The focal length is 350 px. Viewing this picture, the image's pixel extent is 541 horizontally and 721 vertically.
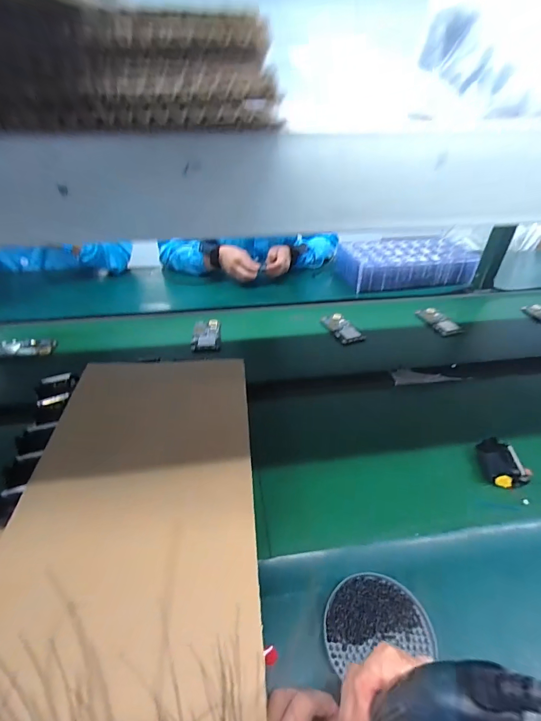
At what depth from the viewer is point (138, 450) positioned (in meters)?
0.55

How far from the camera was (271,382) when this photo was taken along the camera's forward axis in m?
0.70

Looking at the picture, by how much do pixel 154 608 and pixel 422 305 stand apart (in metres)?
0.95

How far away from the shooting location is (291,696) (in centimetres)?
31.8

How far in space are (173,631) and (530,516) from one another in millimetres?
569

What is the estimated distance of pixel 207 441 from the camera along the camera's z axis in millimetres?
635

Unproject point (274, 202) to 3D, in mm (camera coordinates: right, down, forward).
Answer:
(2, -83, 181)

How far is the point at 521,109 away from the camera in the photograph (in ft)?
0.68

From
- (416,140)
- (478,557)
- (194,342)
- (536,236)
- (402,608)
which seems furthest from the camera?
(536,236)

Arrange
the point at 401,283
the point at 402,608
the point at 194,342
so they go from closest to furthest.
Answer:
1. the point at 402,608
2. the point at 194,342
3. the point at 401,283

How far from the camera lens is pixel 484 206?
199mm

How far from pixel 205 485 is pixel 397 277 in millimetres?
791

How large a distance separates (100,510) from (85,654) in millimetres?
199

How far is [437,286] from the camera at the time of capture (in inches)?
42.82

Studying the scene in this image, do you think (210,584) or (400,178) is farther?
(210,584)

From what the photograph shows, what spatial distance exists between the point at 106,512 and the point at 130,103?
536mm

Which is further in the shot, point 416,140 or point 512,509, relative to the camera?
point 512,509

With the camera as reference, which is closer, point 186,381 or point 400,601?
point 400,601

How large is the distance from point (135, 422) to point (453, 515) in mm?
499

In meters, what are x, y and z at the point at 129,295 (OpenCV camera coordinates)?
(-0.507, -0.235, 1.249)

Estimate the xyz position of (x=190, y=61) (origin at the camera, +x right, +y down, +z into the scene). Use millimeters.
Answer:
(-27, -102, 119)

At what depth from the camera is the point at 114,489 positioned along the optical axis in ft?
1.71

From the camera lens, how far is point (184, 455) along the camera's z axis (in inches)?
23.82
